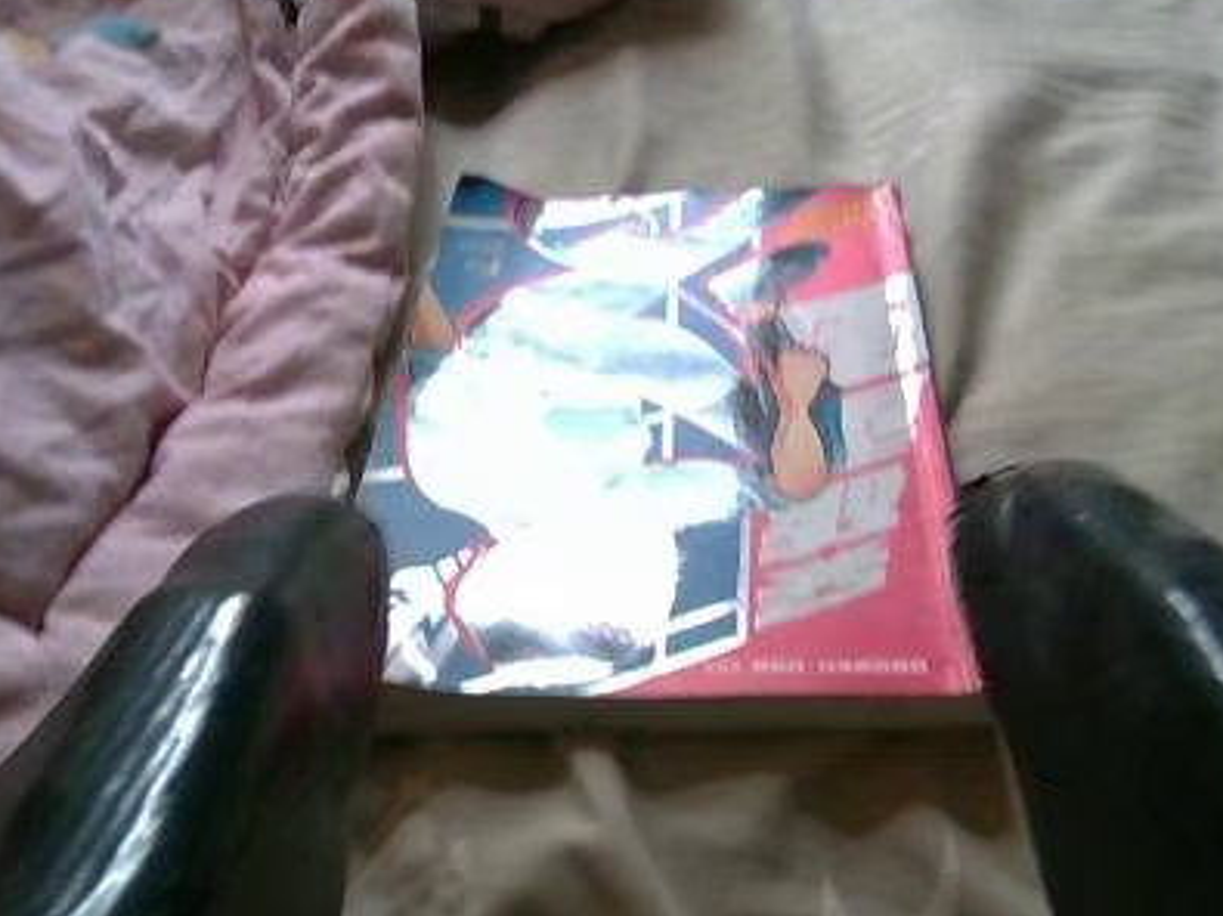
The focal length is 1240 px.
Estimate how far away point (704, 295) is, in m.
0.371
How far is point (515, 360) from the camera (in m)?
0.349
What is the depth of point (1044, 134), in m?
0.434
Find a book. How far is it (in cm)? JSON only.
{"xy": [664, 416], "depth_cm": 33.0}
